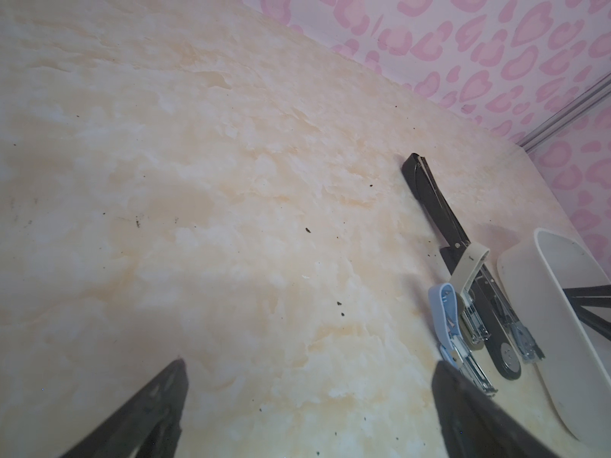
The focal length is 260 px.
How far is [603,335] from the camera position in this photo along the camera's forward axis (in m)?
0.30

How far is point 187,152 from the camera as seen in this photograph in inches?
9.73

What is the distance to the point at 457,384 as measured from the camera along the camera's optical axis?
7.9 centimetres

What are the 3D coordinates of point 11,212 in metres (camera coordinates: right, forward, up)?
(-0.192, 0.168, 0.010)

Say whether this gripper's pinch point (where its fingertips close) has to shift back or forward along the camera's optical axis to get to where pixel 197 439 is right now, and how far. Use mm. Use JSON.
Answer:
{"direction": "forward", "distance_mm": 60}

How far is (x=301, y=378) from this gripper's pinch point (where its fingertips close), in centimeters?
11.5

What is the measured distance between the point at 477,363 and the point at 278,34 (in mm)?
522

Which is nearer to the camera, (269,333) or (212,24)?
(269,333)

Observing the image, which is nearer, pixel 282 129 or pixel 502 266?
pixel 282 129

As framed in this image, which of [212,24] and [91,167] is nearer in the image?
[91,167]

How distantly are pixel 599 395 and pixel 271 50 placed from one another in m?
0.56

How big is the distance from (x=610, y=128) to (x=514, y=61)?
0.31m

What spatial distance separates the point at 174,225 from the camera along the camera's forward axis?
0.21 metres

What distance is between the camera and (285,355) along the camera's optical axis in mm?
198

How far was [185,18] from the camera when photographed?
1.139 feet

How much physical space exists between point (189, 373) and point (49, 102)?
234mm

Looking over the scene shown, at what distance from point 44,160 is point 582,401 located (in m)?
0.53

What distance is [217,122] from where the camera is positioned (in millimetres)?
282

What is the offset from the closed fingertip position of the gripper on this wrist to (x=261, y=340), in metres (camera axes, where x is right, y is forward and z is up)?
(-0.034, 0.102, -0.029)

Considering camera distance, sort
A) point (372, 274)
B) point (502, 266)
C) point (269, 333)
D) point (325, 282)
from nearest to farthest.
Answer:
1. point (269, 333)
2. point (325, 282)
3. point (372, 274)
4. point (502, 266)

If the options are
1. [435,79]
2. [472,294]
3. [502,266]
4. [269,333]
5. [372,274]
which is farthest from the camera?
[435,79]

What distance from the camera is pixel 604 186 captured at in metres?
0.62

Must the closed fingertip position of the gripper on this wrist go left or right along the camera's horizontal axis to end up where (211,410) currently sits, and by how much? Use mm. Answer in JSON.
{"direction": "left", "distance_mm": 60}

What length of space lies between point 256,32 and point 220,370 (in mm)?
447

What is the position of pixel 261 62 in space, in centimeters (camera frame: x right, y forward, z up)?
(-6.4, 37.3, 22.7)

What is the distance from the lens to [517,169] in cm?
63.5

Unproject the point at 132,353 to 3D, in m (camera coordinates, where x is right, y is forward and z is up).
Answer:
(-0.108, 0.160, -0.073)
